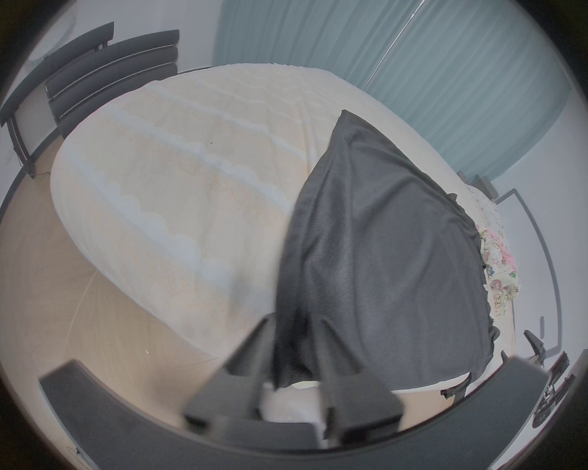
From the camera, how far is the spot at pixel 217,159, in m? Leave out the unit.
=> 0.126
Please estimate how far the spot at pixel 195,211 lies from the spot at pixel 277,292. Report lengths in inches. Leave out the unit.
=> 3.1
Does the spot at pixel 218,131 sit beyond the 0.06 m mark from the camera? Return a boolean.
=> true
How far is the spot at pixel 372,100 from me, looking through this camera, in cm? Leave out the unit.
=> 73.4
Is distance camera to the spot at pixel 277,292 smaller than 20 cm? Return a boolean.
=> true
